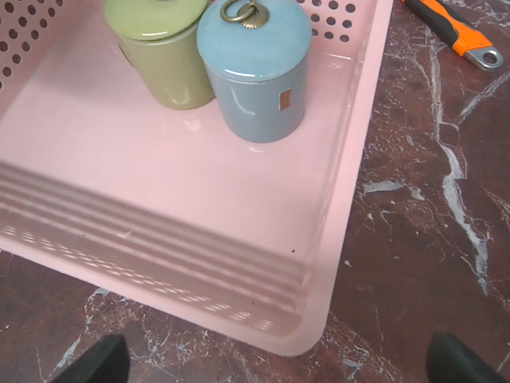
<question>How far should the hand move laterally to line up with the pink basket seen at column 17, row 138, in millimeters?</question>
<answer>left: 242mm</answer>
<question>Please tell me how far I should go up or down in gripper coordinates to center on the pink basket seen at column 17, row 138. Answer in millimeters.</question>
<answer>down: 21mm</answer>
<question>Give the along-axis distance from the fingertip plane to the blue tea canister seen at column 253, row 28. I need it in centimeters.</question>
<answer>about 16.3cm</answer>
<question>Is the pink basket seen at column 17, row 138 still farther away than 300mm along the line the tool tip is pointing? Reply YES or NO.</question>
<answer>NO</answer>
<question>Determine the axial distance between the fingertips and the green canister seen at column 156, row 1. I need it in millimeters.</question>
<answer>about 185mm</answer>
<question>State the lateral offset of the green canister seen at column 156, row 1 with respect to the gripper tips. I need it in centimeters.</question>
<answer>left: 8.5cm</answer>
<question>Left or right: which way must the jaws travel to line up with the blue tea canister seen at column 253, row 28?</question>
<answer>left</answer>
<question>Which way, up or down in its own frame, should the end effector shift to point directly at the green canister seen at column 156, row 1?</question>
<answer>up</answer>
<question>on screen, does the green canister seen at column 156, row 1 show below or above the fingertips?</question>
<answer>above</answer>
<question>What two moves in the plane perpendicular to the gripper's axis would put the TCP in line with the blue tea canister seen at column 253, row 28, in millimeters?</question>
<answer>left: 16mm, up: 71mm</answer>
